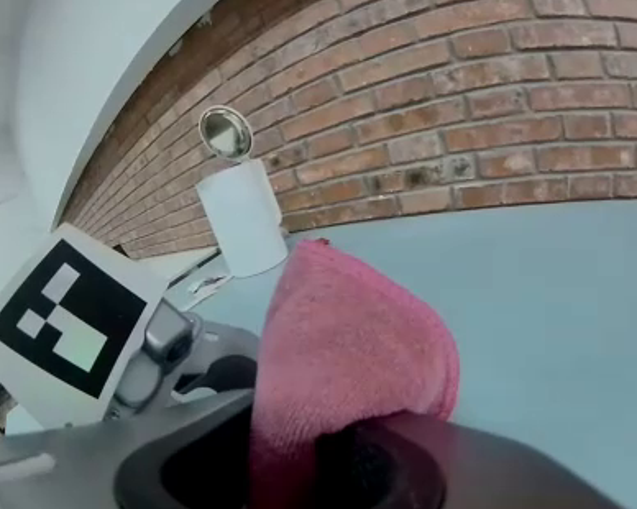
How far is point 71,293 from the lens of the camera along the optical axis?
68 mm

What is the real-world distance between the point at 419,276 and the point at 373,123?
34.6 cm

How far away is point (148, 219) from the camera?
102.9 cm

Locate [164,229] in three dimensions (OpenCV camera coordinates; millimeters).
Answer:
(-691, -124, 999)

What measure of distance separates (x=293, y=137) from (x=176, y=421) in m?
0.623

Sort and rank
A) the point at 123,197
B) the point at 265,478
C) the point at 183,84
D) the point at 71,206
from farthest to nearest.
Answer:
the point at 71,206 → the point at 123,197 → the point at 183,84 → the point at 265,478

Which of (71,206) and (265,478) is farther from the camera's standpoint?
(71,206)

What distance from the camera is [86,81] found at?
2.000 feet

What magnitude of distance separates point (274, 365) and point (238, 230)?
415 millimetres

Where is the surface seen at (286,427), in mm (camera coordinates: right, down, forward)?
(-9, 58, 71)

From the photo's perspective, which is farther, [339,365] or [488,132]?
[488,132]

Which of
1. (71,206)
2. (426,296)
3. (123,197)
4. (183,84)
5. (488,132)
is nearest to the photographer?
(426,296)

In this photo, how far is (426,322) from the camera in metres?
0.096

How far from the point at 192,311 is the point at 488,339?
1.478ft

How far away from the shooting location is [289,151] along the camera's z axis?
60.3 centimetres

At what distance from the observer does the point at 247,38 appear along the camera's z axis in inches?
19.61

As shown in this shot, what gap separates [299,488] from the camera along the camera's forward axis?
0.225 ft

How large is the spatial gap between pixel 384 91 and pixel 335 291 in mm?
515

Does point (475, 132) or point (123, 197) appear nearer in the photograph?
point (475, 132)

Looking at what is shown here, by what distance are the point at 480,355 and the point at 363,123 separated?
48.1 cm

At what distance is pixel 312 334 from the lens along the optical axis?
91mm

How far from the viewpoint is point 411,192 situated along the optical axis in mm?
528

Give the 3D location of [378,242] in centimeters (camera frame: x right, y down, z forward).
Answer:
(11.4, -2.4, 47.2)
